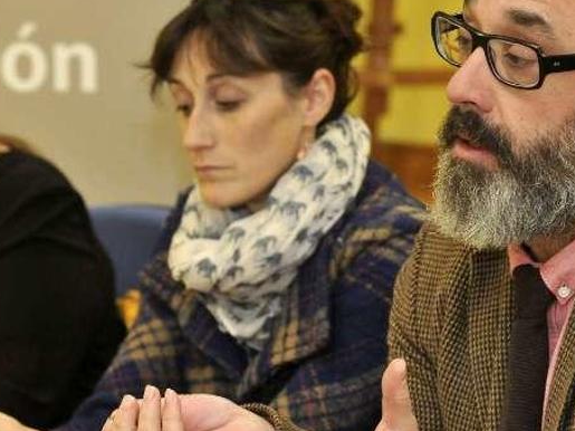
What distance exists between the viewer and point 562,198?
3.51 metres

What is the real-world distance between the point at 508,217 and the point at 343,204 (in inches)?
42.6

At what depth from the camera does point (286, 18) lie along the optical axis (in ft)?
15.7

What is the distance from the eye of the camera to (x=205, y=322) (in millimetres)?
4790

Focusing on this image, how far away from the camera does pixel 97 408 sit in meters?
4.74

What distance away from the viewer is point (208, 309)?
4791mm

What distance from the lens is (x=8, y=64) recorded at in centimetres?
685

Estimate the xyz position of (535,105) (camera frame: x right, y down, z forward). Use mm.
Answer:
(310, -138, 3508)

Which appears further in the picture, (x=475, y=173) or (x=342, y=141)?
(x=342, y=141)

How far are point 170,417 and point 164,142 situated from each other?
361 cm

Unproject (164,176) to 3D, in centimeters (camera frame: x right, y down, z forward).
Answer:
(-31, -10, 695)

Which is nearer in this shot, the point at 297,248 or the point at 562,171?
the point at 562,171

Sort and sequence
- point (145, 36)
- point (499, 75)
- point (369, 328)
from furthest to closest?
1. point (145, 36)
2. point (369, 328)
3. point (499, 75)

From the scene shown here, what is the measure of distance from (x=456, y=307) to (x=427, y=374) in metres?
0.14

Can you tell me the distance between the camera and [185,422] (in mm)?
3475

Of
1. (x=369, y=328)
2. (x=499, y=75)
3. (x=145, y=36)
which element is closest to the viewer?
(x=499, y=75)

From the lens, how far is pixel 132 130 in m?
6.93

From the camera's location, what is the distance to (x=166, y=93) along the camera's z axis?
6662 millimetres

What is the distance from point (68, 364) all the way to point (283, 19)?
0.84 m

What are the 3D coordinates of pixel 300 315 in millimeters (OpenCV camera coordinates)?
(21, 160, 4486)

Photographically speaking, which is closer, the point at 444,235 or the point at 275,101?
the point at 444,235

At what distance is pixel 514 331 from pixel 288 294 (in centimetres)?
107

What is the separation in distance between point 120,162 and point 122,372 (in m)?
2.20
